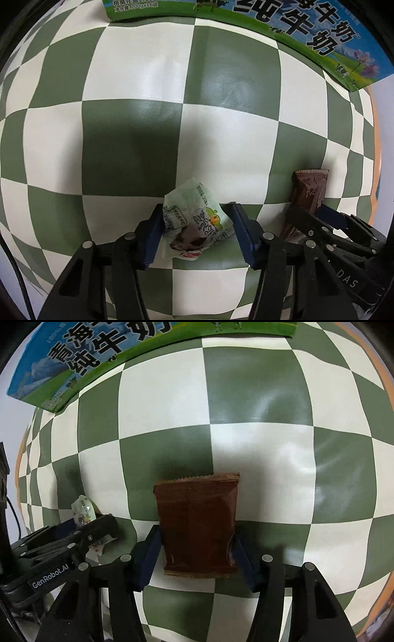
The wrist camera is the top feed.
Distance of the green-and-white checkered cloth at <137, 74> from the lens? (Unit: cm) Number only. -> 8.8
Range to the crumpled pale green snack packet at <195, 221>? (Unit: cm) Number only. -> 10.3
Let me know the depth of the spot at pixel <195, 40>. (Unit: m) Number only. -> 0.089
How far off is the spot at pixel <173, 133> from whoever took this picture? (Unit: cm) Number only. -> 10.4
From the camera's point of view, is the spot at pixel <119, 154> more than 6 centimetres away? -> Yep
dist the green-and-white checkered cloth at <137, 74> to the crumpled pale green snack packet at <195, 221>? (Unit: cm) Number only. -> 11.3
